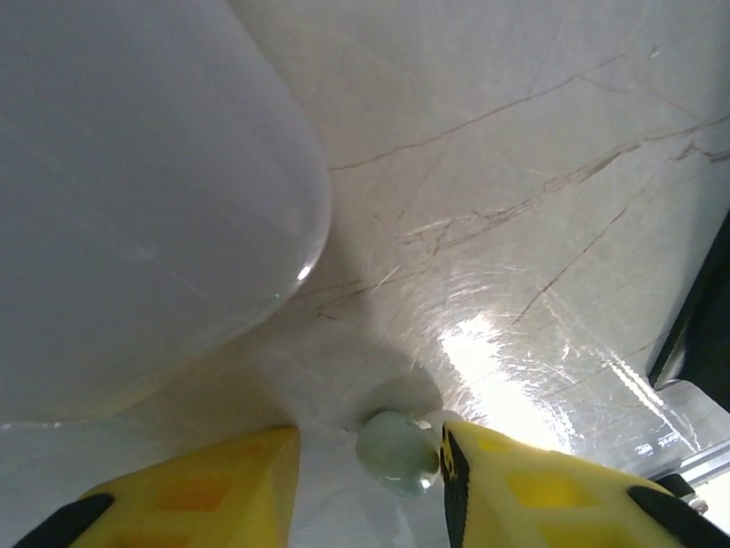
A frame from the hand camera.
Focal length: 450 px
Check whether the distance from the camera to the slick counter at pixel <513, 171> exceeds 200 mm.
no
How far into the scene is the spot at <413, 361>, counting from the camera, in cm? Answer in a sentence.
The estimated depth of the spot at <413, 361> from the camera is 8.8 cm.
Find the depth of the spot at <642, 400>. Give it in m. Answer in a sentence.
Looking through the camera, the spot at <642, 400> is about 0.142 m away.
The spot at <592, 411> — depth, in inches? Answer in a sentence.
Along the camera's viewing axis, the spot at <592, 411> is 5.2 in out.
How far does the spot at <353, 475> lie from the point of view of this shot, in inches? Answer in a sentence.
In camera coordinates, the spot at <353, 475> has a depth of 4.2 in.
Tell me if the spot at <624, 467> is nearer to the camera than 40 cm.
yes
